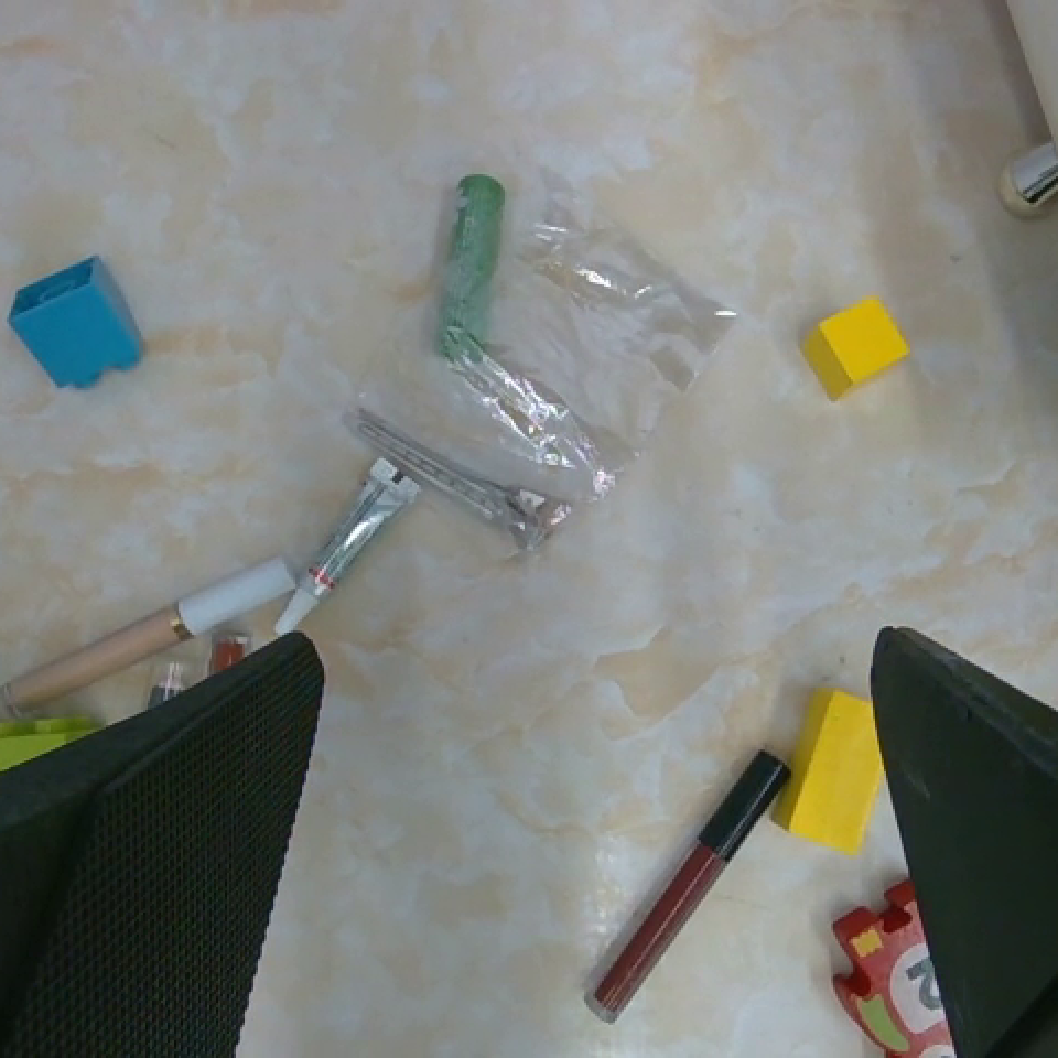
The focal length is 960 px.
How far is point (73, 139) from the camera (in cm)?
36.4
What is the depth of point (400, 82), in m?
0.374
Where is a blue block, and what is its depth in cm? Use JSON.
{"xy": [78, 322], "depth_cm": 32.8}
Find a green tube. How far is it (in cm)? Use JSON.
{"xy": [472, 265], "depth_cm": 34.4}
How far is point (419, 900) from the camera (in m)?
0.327
